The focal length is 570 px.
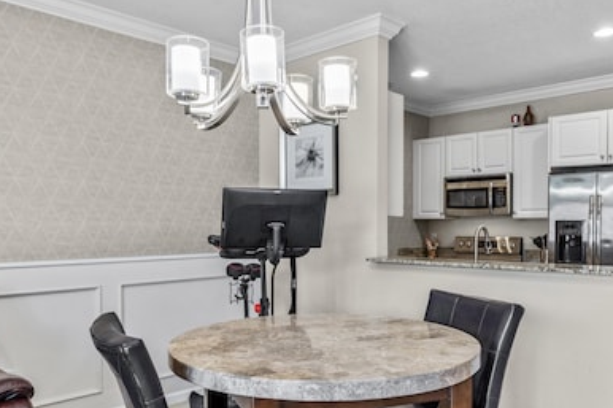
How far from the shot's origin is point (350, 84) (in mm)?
2188

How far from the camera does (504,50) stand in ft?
13.9

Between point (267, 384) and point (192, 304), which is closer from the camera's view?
point (267, 384)

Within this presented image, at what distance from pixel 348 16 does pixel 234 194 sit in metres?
1.51

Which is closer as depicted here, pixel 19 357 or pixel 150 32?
pixel 19 357

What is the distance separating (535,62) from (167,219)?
3.05 m

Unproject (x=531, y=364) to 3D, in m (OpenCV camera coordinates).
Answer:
(1.15, 0.82, 2.87)

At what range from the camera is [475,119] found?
5.85 metres

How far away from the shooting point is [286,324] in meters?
2.13

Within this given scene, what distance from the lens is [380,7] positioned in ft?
11.2

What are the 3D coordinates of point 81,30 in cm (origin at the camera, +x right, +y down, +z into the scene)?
(-134, -102, 349)

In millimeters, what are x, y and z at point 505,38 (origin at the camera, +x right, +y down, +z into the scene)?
(1360, -1119, 3976)

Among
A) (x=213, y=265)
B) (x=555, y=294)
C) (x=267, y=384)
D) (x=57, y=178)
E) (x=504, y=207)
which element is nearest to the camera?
(x=267, y=384)

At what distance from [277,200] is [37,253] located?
1.47m

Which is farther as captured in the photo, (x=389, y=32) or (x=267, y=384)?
(x=389, y=32)

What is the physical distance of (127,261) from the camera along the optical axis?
354cm

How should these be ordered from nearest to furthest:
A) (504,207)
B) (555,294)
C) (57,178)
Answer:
1. (555,294)
2. (57,178)
3. (504,207)

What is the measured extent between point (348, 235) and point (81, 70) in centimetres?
192

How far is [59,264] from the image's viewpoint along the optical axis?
3.25 metres

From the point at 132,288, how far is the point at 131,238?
316mm

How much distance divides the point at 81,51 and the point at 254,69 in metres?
2.16

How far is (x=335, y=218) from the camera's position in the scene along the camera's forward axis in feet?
12.6

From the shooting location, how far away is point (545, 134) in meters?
5.07
